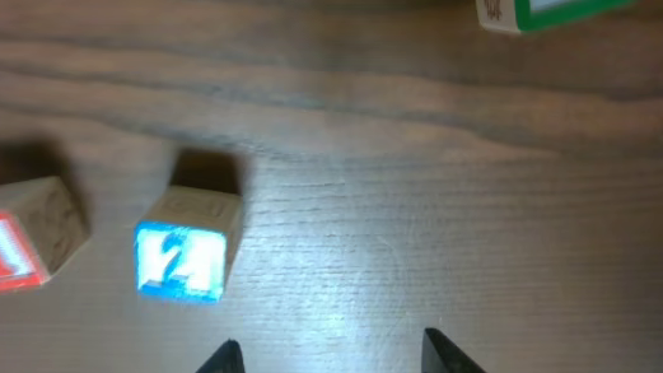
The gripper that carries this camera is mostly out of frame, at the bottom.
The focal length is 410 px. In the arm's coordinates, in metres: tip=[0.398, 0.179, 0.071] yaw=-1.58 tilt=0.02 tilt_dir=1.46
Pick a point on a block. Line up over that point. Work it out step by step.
Block: at (9, 237)
Going straight down, the gripper lands at: (325, 222)
Gap right in the image: about -0.105 m
Gap up in the image: about 0.008 m (as if seen from straight overhead; perspective puts the point's pixel below the landing spot)
Image right, in the arm's axes = (cos(yaw), sin(yaw)) = (cos(-1.58), sin(-1.58)) = (-0.009, -1.000)
Image up, in the arm's axes = (-sin(yaw), cos(yaw)) = (1.000, -0.009)
Move = gap right * image right + gap up * image up = -0.105 * (-0.009, -1.000) + 0.008 * (1.000, -0.009) = (0.009, 0.105) m
Target = tip + move = (0.398, 0.179) + (0.009, 0.105) = (0.407, 0.284) m
Length of the move = sqrt(0.009^2 + 0.105^2) = 0.105 m
Lined up before moving (within 0.02 m)? 0.105 >= 0.02, so no
